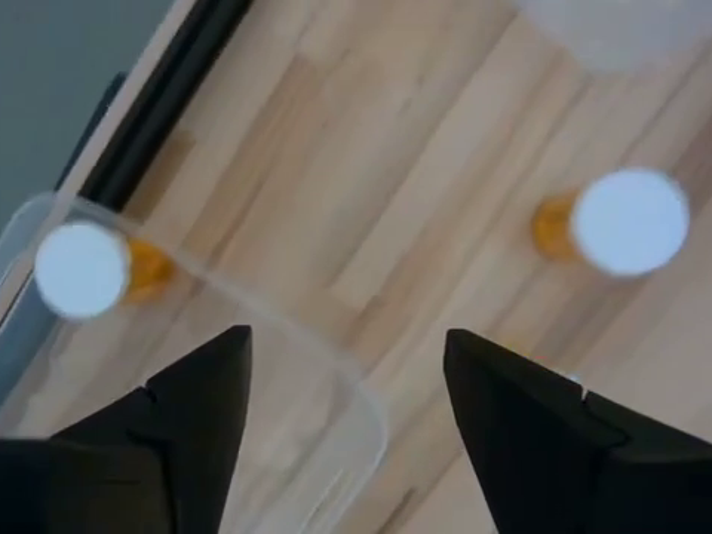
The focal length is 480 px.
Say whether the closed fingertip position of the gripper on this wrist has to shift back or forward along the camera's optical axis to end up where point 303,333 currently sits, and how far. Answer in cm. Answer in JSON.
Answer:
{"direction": "forward", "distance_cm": 17.1}

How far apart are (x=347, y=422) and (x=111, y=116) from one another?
0.221 metres

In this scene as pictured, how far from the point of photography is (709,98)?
0.269m

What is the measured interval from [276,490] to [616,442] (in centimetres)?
26.3

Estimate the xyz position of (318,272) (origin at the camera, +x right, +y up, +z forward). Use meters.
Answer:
(-0.023, -0.003, 0.279)

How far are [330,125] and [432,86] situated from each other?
6.0cm

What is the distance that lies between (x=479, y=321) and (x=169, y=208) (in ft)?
0.623

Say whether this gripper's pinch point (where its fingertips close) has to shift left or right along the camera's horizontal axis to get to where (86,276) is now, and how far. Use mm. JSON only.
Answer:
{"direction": "left", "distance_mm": 124}

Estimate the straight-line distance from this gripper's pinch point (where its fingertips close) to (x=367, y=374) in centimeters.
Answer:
17.5

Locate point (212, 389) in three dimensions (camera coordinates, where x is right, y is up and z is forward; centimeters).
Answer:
(-2.3, -1.9, 7.4)

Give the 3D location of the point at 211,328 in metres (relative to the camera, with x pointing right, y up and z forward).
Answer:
(-0.087, -0.037, 0.282)

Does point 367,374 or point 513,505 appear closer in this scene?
point 513,505

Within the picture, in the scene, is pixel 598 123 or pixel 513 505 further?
pixel 598 123

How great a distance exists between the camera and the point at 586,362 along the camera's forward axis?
0.270 metres

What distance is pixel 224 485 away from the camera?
0.276ft

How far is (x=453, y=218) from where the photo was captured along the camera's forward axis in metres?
0.273

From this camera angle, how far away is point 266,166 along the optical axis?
27.5cm

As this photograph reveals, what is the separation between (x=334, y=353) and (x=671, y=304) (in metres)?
0.183

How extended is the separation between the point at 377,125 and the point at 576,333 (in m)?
0.157

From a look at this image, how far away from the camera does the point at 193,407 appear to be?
66mm

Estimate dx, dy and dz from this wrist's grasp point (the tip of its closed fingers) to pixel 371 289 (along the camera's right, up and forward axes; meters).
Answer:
(0.008, 0.007, 0.167)

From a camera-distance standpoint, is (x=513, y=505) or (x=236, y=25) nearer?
(x=513, y=505)

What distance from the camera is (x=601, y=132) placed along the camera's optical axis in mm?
271

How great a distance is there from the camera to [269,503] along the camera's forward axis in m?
0.287

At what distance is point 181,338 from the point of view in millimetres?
282
